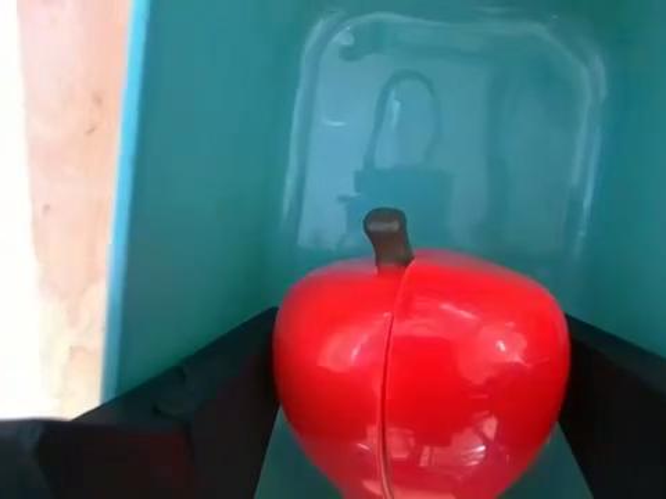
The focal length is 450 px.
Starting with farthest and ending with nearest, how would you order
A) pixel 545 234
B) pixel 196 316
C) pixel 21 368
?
pixel 21 368, pixel 545 234, pixel 196 316

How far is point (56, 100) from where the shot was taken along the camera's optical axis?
0.130 meters

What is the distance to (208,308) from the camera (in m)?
0.098

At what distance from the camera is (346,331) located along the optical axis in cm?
7.2

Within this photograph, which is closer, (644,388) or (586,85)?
(644,388)

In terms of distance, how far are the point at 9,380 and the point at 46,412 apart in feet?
0.046

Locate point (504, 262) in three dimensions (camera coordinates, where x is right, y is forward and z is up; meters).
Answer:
(0.046, 0.117, -0.004)

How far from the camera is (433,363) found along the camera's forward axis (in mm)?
68

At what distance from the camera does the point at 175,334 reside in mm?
86

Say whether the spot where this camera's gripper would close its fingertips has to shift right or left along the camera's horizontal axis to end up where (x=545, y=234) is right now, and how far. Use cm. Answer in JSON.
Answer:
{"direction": "right", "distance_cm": 3.6}

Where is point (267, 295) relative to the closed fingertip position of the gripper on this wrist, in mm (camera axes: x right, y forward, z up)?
(-38, 15, 8)

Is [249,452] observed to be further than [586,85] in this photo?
No

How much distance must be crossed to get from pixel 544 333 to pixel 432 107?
0.068 metres

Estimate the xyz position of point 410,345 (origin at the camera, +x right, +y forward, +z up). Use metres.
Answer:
(0.012, 0.069, -0.015)

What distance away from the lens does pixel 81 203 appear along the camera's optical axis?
0.131 meters

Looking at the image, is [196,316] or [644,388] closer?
[644,388]

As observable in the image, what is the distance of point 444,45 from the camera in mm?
113

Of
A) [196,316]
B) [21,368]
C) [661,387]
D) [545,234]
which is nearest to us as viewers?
[661,387]

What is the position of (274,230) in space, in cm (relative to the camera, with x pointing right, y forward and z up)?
(-1.5, 12.1, 0.5)

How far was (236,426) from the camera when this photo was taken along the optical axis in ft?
0.251

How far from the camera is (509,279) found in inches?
3.09

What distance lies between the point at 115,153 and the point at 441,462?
0.115 m

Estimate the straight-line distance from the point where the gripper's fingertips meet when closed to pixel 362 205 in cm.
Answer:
3.6

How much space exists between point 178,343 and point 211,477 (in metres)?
0.028

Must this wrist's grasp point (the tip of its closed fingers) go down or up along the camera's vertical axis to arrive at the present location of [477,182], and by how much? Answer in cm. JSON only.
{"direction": "up", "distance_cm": 3.8}

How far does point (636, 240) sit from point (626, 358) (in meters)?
0.041

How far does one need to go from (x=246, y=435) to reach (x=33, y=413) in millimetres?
92
